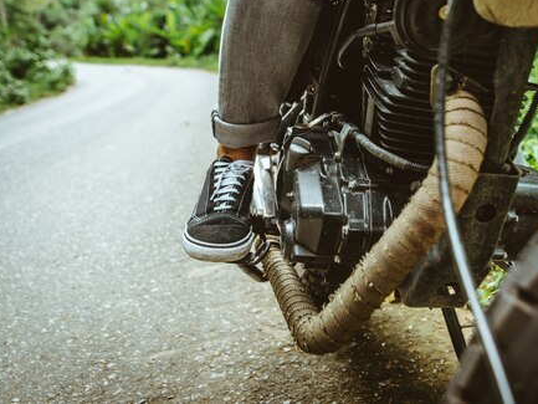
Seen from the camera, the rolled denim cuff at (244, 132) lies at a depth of 4.6 feet.
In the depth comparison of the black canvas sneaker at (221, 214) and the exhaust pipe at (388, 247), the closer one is the exhaust pipe.
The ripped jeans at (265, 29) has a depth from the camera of 4.1 feet.
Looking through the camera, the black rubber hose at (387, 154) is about 3.8 feet away.
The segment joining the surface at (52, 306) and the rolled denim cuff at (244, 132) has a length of 2.6 feet.
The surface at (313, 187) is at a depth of 3.9 feet.
